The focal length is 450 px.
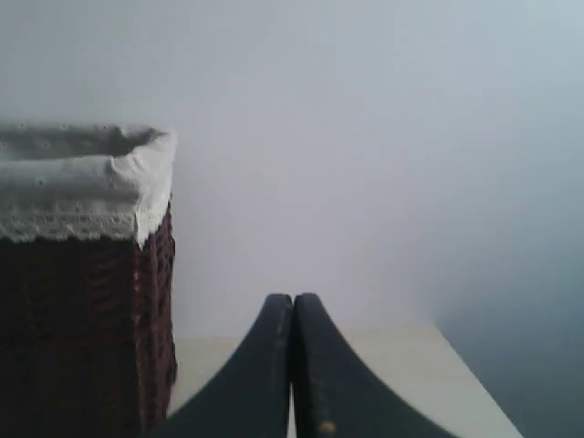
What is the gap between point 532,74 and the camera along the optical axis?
612 millimetres

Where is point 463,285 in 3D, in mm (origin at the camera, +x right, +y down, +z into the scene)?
(280, 134, 736)

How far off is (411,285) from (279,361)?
67.6 centimetres

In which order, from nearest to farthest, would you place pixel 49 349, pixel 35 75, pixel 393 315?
pixel 49 349, pixel 35 75, pixel 393 315

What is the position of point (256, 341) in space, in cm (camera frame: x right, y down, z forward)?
(-0.7, 2.8, 9.0)

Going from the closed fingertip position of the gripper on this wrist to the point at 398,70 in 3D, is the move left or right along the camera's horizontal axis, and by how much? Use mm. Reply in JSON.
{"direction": "right", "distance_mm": 139}

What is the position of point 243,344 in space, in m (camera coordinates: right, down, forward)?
(-0.009, 0.028, 0.087)

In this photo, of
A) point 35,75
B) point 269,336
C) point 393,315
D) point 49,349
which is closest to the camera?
point 269,336

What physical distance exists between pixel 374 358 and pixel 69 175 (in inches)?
21.04

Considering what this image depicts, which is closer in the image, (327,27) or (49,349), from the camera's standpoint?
(49,349)

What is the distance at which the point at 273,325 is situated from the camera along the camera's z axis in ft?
0.318

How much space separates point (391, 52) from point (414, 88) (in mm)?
59

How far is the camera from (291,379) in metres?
0.102

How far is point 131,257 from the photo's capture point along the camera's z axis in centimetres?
37.3

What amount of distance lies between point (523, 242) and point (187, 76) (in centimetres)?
56.5

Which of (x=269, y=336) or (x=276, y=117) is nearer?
(x=269, y=336)

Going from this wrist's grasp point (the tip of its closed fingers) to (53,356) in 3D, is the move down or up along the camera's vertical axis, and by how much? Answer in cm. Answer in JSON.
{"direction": "down", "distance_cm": 9.8}

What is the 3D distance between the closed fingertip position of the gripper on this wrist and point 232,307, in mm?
589

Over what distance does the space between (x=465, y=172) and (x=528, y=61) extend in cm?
16.6

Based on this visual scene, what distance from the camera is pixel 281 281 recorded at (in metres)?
0.683

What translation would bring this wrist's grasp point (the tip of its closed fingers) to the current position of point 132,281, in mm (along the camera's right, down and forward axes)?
(-132, 34, 258)

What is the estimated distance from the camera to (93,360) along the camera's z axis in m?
0.393

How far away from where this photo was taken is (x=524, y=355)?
80.8 centimetres

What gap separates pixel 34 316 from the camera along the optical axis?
1.216ft

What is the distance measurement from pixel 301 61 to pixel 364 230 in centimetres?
26.1

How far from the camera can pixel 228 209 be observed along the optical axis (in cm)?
62.3

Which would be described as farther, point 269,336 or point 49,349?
point 49,349
